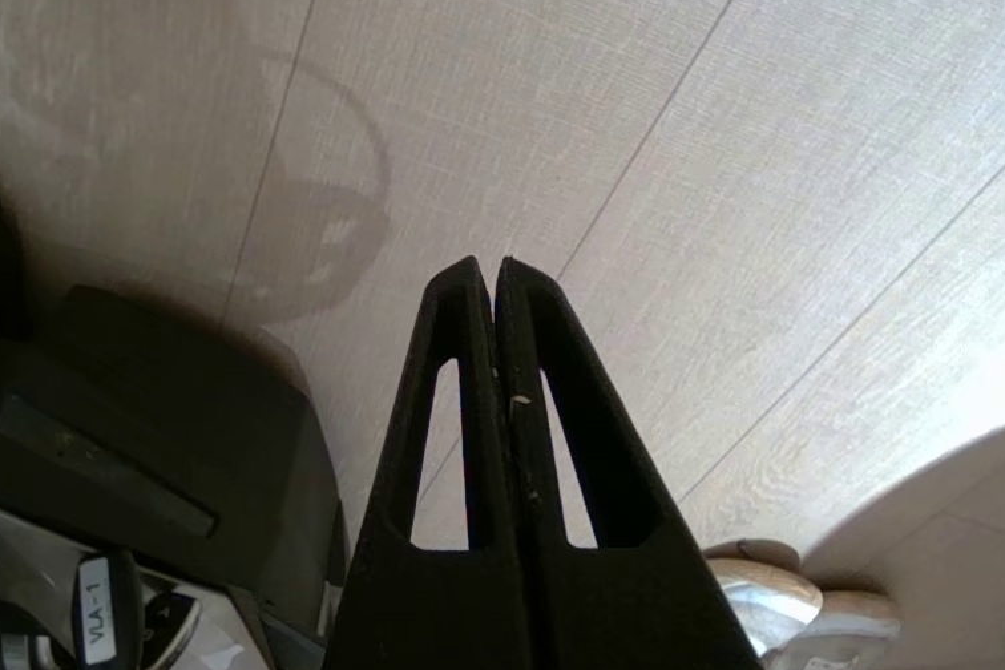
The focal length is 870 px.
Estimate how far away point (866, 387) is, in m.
0.613
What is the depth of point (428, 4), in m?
0.448
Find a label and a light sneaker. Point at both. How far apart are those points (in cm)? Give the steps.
Label: at (93, 569), depth ≈ 36.1 cm
Light sneaker: at (773, 596), depth ≈ 71.5 cm
Difference across the image ≈ 44.4 cm
Depth difference = 71.5 − 36.1 = 35.4 cm
Total distance = √(difference across the image² + depth difference²) = √(44.4² + 35.4²) = 56.8 cm
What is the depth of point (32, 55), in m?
0.479
